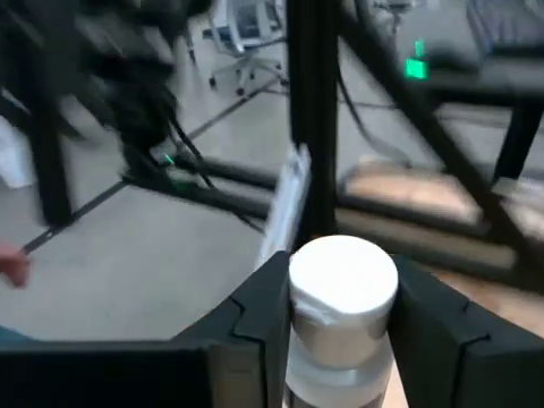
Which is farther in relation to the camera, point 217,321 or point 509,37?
point 509,37

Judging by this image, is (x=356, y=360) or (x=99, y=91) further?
(x=99, y=91)

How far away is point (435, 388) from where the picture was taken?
0.221 feet

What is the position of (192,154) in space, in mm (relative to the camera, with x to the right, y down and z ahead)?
(-107, -67, 512)

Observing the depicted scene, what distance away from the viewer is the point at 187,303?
4.498 feet

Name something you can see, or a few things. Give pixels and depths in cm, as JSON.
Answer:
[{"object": "tiny white-capped paint bottle", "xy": [342, 281], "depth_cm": 8.8}]

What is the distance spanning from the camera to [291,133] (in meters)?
0.333

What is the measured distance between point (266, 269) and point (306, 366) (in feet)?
0.094

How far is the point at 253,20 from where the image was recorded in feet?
9.630

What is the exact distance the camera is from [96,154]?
238.2 centimetres

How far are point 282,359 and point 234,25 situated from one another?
320.3cm

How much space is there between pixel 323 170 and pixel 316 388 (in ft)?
0.871

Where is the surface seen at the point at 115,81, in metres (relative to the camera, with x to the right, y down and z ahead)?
(-0.168, -0.133, 0.412)

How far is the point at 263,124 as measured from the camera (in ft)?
8.355

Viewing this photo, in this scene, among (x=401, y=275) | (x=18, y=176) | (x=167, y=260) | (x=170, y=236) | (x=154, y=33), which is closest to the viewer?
(x=401, y=275)

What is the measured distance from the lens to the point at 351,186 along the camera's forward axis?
44.6 cm

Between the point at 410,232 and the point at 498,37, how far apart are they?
48.9 cm

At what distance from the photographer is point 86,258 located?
1.622 m
